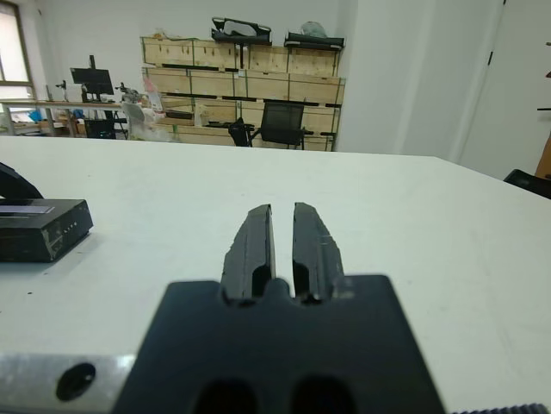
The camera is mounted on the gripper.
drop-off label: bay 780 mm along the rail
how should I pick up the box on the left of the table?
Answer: Bring it fully into view first, then grip it gently by opposite sides if the jaws open wide enough.
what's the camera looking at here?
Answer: A wrist view of a dark two-finger gripper over a mostly empty white surface, with the rest of a room in the background.
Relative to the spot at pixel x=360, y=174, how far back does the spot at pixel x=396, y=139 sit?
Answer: About 7.2 ft.
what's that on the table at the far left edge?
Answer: It's a dark, boxy object with a lighter strip on its top, partly cut off by the frame.
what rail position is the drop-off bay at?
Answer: The drop-off bay is at 780 mm.
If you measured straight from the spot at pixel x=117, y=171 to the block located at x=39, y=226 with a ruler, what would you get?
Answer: About 0.9 ft.
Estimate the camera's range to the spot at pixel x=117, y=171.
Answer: About 1.4 ft.
